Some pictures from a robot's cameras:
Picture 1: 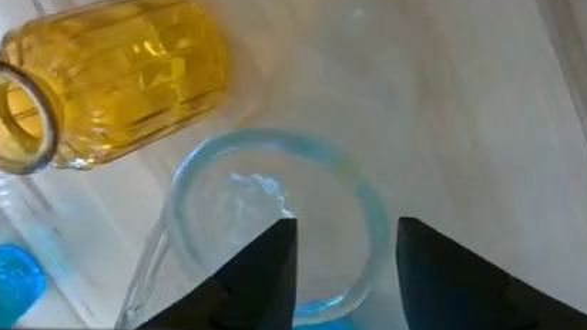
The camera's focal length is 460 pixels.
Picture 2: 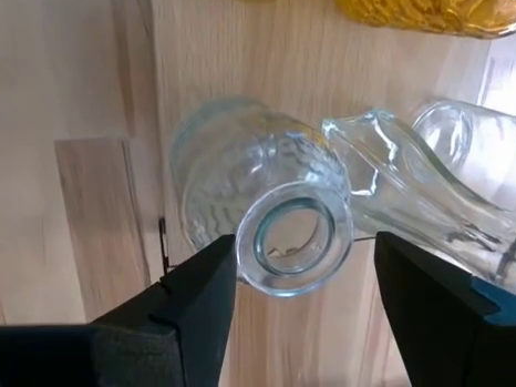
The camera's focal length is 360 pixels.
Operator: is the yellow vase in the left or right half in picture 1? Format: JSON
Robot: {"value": "left"}
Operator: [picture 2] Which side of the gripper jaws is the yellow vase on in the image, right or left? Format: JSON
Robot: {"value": "right"}
